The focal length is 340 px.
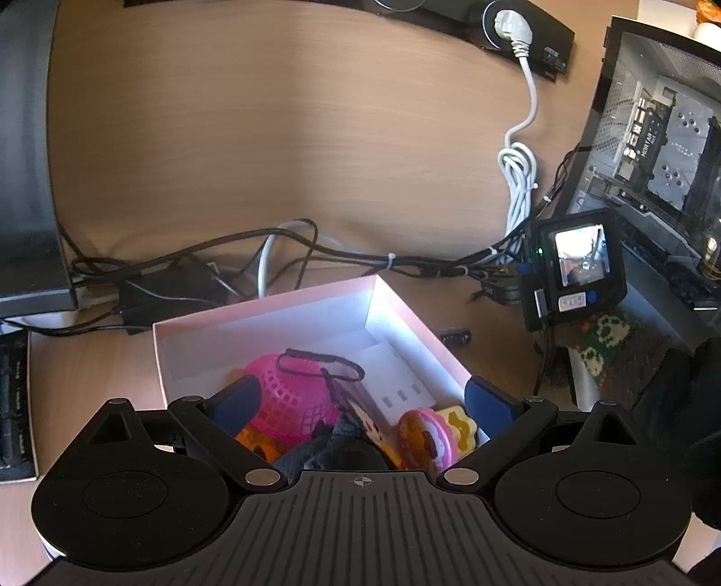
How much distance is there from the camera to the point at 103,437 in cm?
6.5

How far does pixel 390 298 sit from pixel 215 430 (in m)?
0.214

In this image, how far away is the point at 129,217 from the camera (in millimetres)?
266

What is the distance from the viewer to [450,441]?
19.2 cm

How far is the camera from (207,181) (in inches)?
10.95

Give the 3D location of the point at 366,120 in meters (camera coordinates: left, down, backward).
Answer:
(-0.006, -0.173, -0.293)

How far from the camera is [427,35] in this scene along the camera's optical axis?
247mm

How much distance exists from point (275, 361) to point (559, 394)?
0.287 meters

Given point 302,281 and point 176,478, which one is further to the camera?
point 302,281

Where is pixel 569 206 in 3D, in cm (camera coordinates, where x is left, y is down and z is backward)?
(-25.7, -11.5, -34.7)

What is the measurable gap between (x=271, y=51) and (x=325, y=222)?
0.611 feet

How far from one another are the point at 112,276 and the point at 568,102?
0.581m

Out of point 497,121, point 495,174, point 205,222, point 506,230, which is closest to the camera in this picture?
point 205,222

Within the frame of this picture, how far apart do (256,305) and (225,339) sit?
1.41 inches

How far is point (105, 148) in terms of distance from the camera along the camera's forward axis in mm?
214

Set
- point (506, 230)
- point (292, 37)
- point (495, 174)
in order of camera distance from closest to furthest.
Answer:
point (292, 37) → point (495, 174) → point (506, 230)

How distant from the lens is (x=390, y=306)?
28.1 centimetres

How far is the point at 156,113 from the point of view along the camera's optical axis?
0.218 m

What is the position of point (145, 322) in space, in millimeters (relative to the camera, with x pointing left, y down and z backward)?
(193, 20, -260)

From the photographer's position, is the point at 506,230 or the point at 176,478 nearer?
the point at 176,478

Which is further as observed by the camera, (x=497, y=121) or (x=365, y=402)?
(x=497, y=121)

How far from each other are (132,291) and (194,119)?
0.539 feet

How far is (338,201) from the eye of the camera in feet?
1.120
